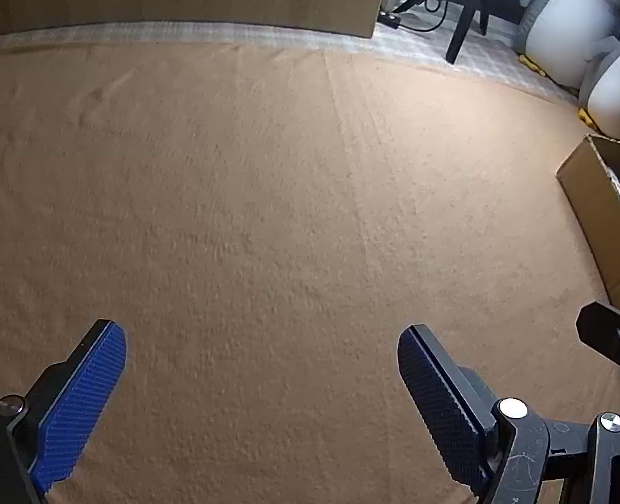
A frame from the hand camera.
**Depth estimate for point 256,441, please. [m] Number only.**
0.224

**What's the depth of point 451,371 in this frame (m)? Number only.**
0.091

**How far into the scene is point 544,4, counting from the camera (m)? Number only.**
0.518

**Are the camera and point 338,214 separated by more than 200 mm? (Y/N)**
Y

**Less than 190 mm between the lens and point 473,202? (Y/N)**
N

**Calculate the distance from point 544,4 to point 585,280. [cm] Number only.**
51.8

